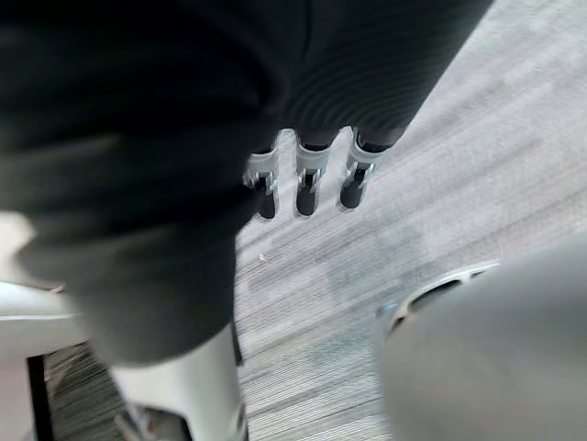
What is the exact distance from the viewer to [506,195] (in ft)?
1.64

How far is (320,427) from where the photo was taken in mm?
575

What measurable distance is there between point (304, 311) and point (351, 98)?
23.52 inches

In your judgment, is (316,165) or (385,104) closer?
(385,104)

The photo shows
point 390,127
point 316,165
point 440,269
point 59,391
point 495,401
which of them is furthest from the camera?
point 59,391

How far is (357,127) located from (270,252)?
1.993 ft

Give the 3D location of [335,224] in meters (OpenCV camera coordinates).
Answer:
(0.112, -0.016, 0.619)

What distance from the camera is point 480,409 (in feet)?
0.37

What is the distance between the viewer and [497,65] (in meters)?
0.53

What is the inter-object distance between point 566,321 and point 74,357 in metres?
1.12

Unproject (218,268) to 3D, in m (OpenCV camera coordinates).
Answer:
(-0.015, 0.008, 0.062)

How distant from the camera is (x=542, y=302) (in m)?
0.12

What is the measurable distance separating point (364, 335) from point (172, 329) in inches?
22.47

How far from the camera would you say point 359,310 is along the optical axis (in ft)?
1.89

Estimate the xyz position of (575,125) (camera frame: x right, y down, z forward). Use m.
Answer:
(0.509, -0.186, 0.473)

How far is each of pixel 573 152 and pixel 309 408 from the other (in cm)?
69.0

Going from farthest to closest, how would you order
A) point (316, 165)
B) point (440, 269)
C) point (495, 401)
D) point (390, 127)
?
point (440, 269) > point (316, 165) > point (495, 401) > point (390, 127)

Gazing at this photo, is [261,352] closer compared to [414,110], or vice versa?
[414,110]

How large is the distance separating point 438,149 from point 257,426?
0.72 metres

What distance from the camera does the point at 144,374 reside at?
0.06 metres

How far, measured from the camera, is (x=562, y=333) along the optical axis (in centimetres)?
10.9

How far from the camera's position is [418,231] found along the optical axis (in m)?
0.55

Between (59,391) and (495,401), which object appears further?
(59,391)
